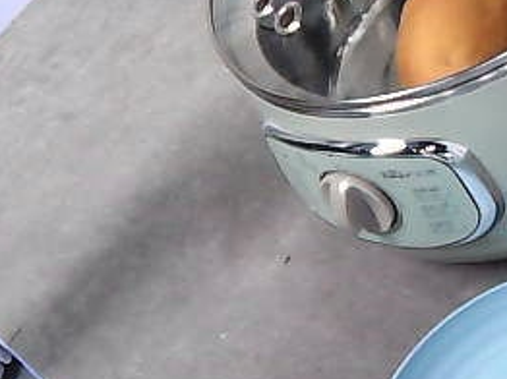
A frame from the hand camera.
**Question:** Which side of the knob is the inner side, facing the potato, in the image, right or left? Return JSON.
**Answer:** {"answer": "right"}

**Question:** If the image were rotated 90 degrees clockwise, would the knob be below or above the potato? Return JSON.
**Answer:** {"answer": "above"}

